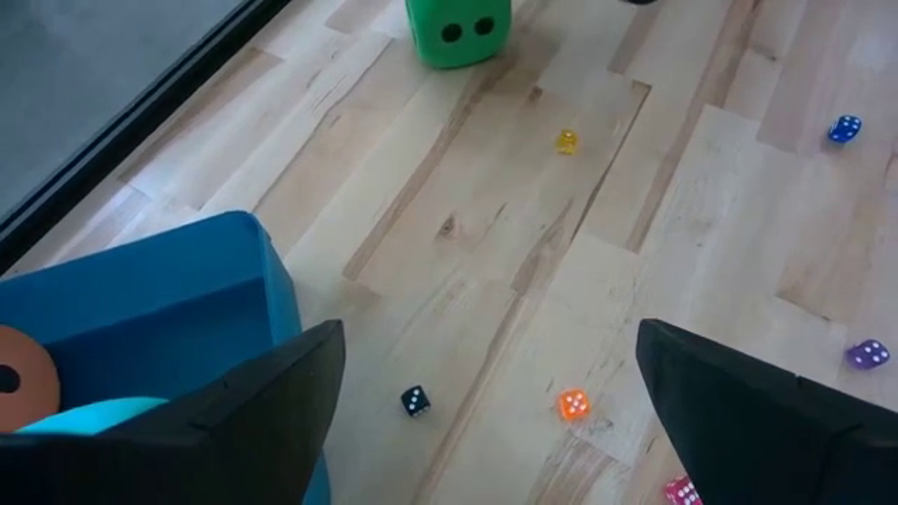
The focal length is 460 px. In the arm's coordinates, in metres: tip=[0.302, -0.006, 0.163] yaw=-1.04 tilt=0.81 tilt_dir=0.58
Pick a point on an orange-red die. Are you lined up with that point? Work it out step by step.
Orange-red die: at (571, 404)
Where the gripper would land if it went straight down: (488, 421)
Gap right in the image ~ 0.049 m
Gap up in the image ~ 0.008 m
Image right, in the arm's axes = (cos(yaw), sin(yaw)) = (cos(-1.04), sin(-1.04)) = (0.506, -0.862)
Image up, in the arm's axes = (-sin(yaw), cos(yaw)) = (0.862, 0.506)
Move = gap right * image right + gap up * image up = 0.049 * (0.506, -0.862) + 0.008 * (0.862, 0.506) = (0.032, -0.038) m
New position = tip + move = (0.302, -0.006) + (0.032, -0.038) = (0.334, -0.044) m
Length of the move = sqrt(0.032**2 + (-0.038)**2) = 0.050 m
Lined up (within 0.02 m)? 0.050 >= 0.02, so no
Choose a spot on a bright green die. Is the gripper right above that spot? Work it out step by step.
Bright green die: at (459, 27)
Where the gripper would land if it went straight down: (488, 421)
Gap right in the image ~ -0.012 m
Gap up in the image ~ 0.299 m
Image right, in the arm's axes = (cos(yaw), sin(yaw)) = (cos(-1.04), sin(-1.04)) = (0.506, -0.862)
Image up, in the arm's axes = (-sin(yaw), cos(yaw)) = (0.862, 0.506)
Move = gap right * image right + gap up * image up = -0.012 * (0.506, -0.862) + 0.299 * (0.862, 0.506) = (0.252, 0.162) m
New position = tip + move = (0.302, -0.006) + (0.252, 0.162) = (0.554, 0.156) m
Length of the move = sqrt(0.252**2 + 0.162**2) = 0.300 m
Lined up (within 0.02 m)? 0.300 >= 0.02, so no
